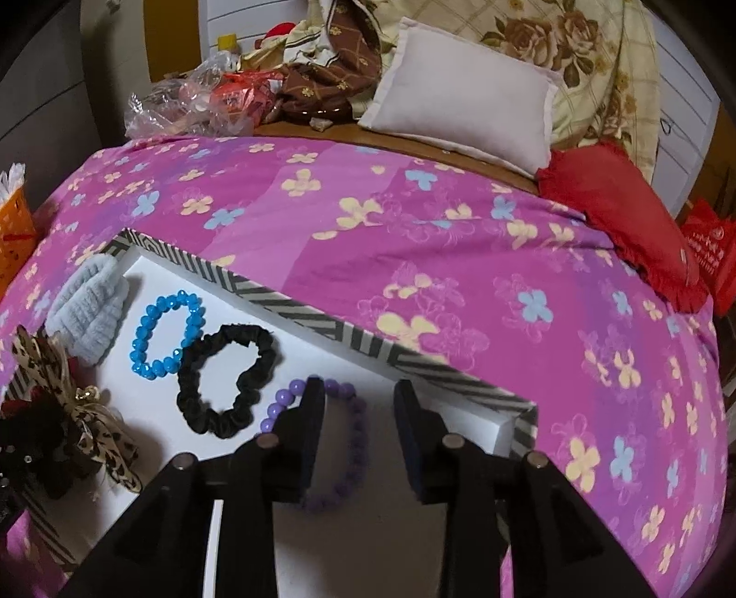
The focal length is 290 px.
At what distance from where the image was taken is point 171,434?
0.120 metres

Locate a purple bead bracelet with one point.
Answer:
[357,443]

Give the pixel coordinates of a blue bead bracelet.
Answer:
(137, 343)

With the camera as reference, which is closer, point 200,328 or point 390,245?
point 200,328

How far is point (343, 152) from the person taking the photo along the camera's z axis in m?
0.347

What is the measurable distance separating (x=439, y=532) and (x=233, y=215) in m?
0.301

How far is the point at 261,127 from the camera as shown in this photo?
20.80 inches

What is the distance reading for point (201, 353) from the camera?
14.5cm

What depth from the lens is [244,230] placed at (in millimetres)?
234

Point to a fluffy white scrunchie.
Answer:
(91,313)

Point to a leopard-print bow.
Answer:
(40, 364)

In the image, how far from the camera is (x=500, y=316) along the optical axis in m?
0.197

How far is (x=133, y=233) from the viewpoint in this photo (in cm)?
17.5

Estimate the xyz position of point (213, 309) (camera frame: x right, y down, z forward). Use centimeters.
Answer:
(-10.5, 0.6, 17.2)

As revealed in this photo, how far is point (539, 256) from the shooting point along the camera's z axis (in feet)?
0.802

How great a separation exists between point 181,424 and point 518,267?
0.932 feet

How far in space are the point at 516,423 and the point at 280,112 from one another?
0.706 m

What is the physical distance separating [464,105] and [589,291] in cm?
43.9

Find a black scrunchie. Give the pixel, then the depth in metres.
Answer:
[216,422], 0.125 metres

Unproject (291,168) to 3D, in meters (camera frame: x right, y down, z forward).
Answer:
(-0.090, -0.160, 0.309)

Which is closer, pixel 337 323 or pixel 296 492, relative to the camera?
pixel 296 492
